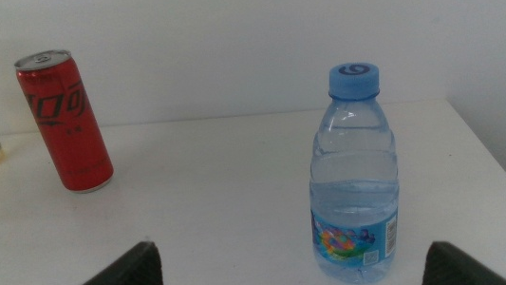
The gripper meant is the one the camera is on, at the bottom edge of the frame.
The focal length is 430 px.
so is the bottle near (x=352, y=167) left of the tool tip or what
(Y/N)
N
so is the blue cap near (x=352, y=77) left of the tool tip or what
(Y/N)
N
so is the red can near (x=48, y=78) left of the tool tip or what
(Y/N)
Y
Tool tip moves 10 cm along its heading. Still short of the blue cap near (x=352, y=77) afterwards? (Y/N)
Y
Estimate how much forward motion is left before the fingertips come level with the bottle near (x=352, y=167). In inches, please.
6.4 in
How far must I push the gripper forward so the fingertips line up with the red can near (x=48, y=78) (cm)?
32.2 cm
